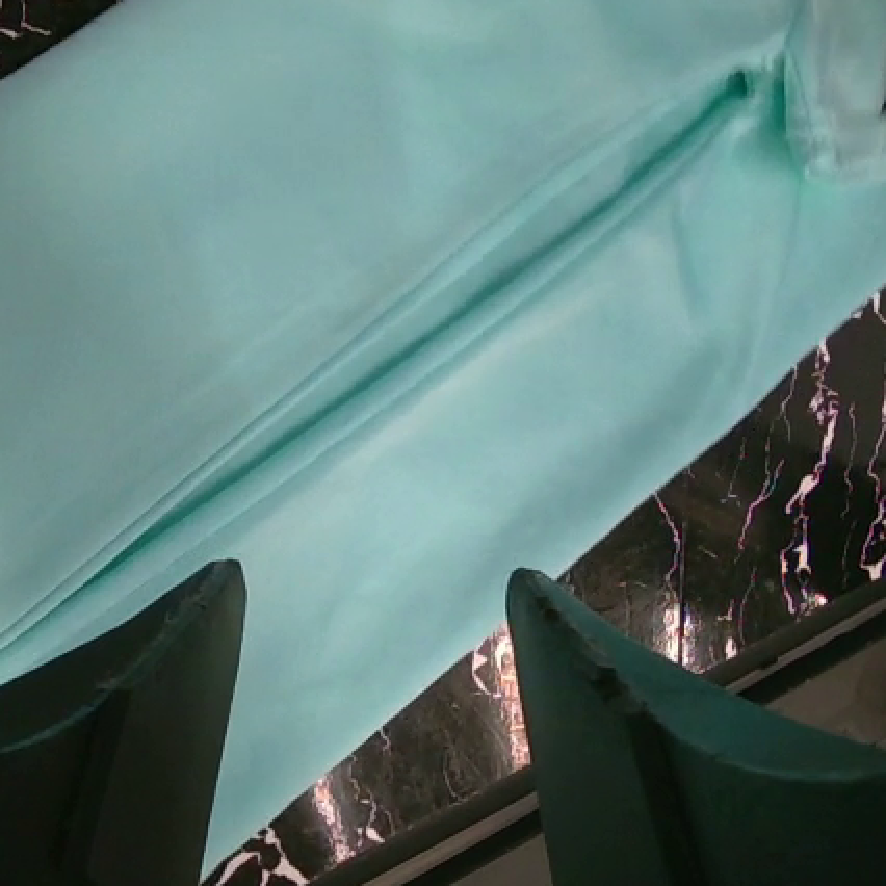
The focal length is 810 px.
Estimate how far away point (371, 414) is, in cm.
25.5
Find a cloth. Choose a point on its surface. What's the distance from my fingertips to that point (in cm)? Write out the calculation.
Where the fingertips would meet: at (375, 583), depth ≈ 14.9 cm
Cloth: at (344, 283), depth ≈ 23.6 cm
Forward = object depth - fingertip depth = 23.6 - 14.9 = 8.7 cm
Right of the fingertips ≈ -1.0 cm
Down from the fingertips ≈ -7.6 cm
Distance = √(forward² + right² + down²) = √(8.7² + (-1.0)² + (-7.6)²) = 11.6 cm
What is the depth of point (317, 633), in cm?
27.3
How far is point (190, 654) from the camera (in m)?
0.113
